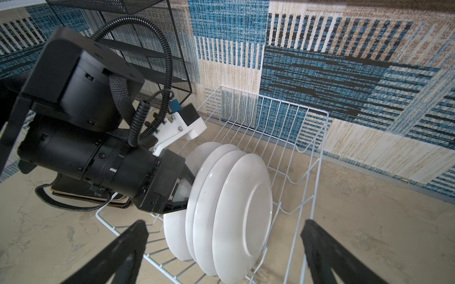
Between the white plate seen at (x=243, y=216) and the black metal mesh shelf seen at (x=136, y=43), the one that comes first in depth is the white plate.
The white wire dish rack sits 52.4 cm from the camera.
